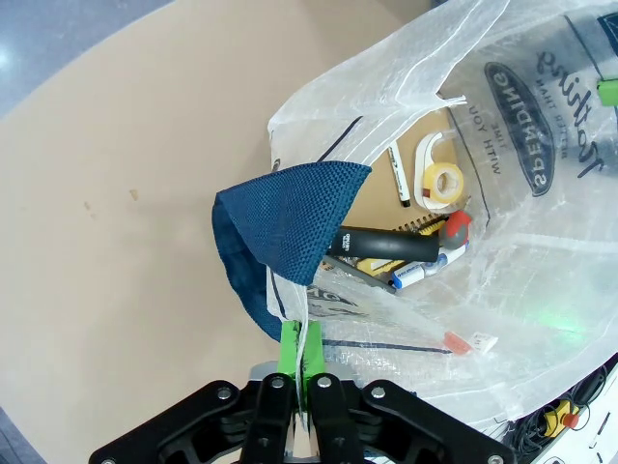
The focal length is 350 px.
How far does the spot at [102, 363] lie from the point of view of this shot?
34.3 cm
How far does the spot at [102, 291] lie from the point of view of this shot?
33.9 cm
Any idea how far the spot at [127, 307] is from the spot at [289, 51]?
33.8 cm
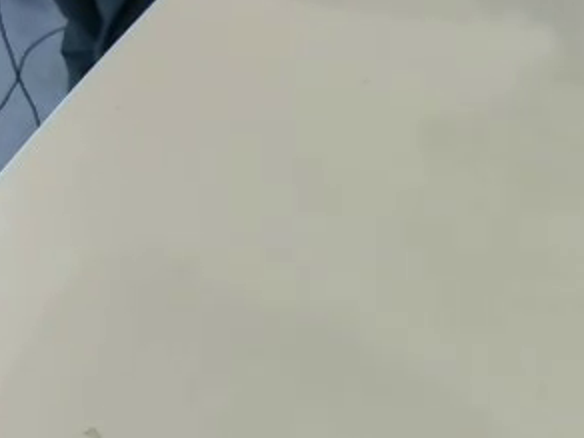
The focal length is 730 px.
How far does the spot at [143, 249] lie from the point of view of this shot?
52.0 cm
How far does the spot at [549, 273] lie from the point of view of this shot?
52.0 cm
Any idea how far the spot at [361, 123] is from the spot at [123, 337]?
24.9 cm
